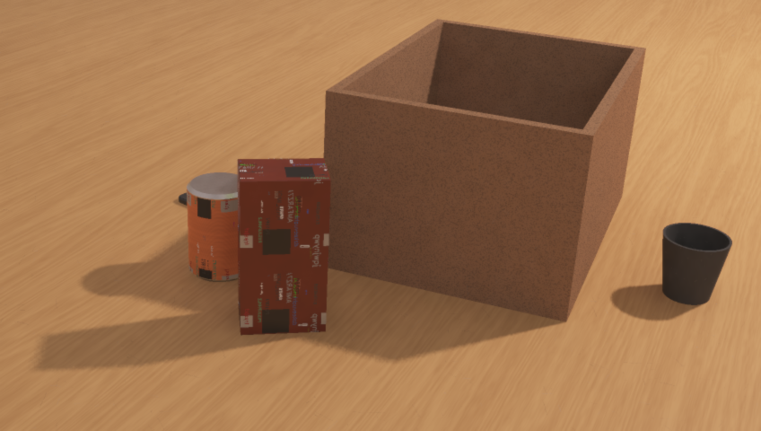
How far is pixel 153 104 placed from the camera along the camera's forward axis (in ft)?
5.719

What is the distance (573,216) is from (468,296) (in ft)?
0.531

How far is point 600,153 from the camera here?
1131 millimetres

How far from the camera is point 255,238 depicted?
40.44 inches

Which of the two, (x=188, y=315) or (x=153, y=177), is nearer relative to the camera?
(x=188, y=315)

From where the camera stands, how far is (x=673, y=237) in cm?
121.1

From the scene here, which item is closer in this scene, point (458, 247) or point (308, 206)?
point (308, 206)

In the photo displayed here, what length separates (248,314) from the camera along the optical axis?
1.062 meters

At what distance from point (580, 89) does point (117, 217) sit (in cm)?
65.6

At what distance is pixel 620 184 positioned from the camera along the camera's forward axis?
1.419 m

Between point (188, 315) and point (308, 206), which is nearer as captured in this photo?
point (308, 206)

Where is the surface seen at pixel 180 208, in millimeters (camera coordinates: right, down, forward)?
(-266, -9, 1357)

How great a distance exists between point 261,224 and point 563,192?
319mm

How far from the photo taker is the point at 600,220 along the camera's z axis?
4.153 feet

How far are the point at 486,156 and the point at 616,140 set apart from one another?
0.784 ft

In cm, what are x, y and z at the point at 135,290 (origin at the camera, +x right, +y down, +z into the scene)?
(-27.7, 8.5, 114.8)

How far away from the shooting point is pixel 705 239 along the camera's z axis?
47.63 inches
